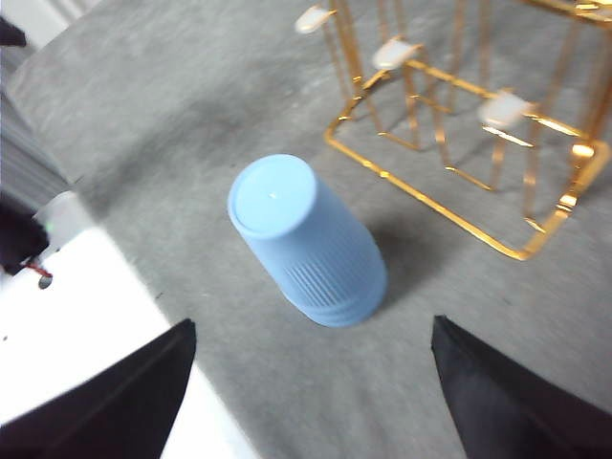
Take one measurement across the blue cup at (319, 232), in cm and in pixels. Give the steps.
Physical size ≈ 6.7 cm
Edge pixels: (266, 271), (349, 211)
Size in the image = √((349 - 266)² + (271 - 211)²) = 102 px
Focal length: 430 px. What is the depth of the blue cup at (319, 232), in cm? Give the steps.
Distance from the camera = focal length · physical size / size in the image = 430 · 6.7 / 102 = 28.2 cm
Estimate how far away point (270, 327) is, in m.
0.375
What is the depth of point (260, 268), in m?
0.406
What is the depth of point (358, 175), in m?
0.420
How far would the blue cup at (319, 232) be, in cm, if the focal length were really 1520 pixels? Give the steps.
Distance from the camera = focal length · physical size / size in the image = 1520 · 6.7 / 102 = 99.8 cm
